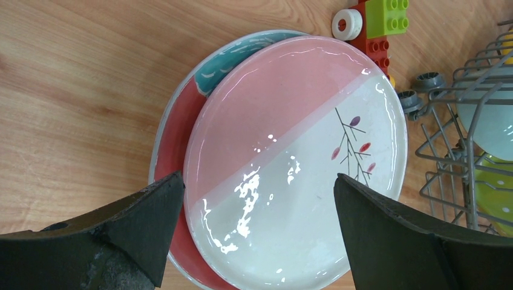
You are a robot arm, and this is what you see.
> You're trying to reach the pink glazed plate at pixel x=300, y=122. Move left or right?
right
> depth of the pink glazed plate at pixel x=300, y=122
roughly 20.1 cm
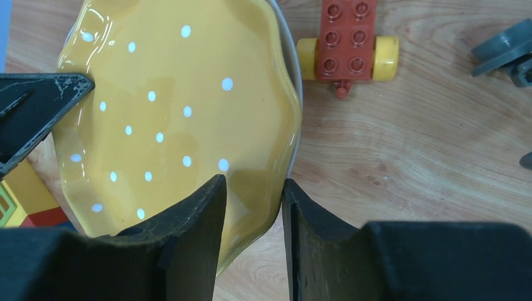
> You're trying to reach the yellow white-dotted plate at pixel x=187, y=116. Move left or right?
left
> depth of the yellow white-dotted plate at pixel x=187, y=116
roughly 16.5 cm
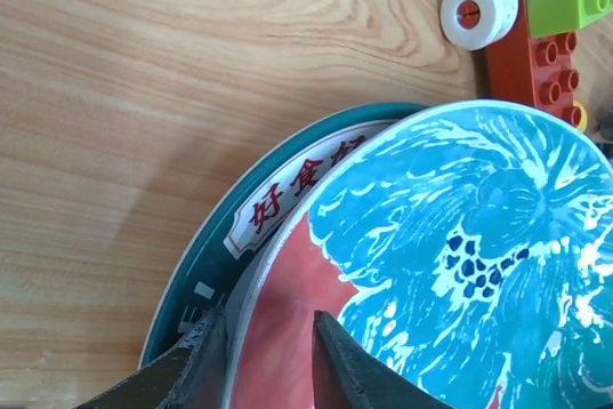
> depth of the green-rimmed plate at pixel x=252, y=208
roughly 13.5 cm
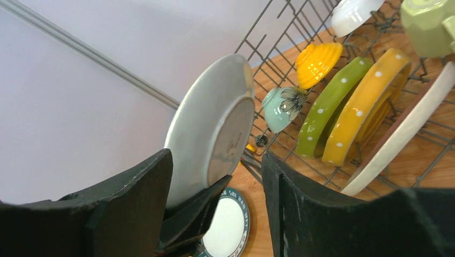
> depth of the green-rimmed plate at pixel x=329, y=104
roughly 31.5 cm
